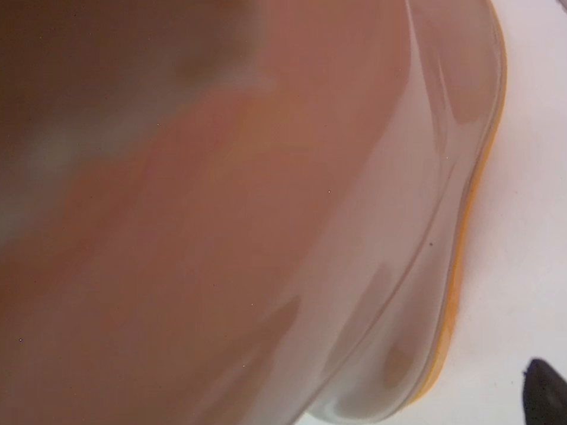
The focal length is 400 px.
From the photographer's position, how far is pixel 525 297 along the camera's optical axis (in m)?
0.19

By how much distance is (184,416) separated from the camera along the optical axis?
0.09 meters

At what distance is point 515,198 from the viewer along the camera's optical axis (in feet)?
0.66

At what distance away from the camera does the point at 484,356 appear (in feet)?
0.62

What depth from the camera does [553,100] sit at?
0.664 ft

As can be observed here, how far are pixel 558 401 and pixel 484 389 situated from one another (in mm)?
123

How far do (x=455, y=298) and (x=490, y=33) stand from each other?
0.15 meters

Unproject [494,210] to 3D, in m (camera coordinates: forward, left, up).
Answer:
(0.203, -0.116, 0.000)

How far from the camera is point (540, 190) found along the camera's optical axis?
195 mm

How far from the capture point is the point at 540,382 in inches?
3.33

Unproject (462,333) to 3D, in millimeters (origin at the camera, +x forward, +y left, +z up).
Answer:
(196, -90, -57)

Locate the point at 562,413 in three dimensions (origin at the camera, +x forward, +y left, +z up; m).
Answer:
(0.075, -0.056, -0.038)

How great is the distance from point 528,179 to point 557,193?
0.054 ft

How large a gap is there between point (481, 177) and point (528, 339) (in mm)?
81

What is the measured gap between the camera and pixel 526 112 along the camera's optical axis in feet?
0.68

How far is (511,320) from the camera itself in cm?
18.7
